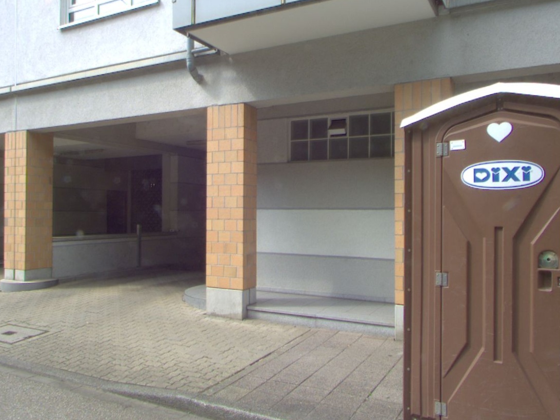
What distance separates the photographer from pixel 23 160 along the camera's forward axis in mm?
8671

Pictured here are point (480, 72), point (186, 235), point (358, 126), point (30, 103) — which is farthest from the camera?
point (186, 235)

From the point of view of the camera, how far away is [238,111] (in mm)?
6765

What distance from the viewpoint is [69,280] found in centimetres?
937

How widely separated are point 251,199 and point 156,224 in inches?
493

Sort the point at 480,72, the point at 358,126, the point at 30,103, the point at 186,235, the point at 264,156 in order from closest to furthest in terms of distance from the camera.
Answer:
1. the point at 480,72
2. the point at 358,126
3. the point at 264,156
4. the point at 30,103
5. the point at 186,235

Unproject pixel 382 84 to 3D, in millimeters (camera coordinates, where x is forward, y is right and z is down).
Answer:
(5923, 1172, -1398)

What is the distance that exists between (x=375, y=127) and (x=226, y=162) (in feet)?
7.36

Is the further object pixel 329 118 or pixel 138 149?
pixel 138 149

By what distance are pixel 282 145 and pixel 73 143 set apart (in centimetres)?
679

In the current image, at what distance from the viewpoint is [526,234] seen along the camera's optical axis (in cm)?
307

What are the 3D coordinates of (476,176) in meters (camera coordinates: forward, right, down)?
(3.18, 1.18, -0.20)

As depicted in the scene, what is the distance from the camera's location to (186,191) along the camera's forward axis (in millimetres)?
13050

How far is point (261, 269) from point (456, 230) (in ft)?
16.6

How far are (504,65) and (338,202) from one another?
2909 millimetres

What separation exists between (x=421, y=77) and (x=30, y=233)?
7009 millimetres

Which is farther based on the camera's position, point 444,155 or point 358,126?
point 358,126

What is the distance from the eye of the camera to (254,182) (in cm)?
696

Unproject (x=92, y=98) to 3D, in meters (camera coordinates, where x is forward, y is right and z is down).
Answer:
(7.99, -3.08, -1.76)

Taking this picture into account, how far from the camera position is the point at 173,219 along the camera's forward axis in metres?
12.8

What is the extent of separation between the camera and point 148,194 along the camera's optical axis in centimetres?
1671

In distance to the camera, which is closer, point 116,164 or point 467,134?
point 467,134

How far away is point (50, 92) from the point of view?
331 inches
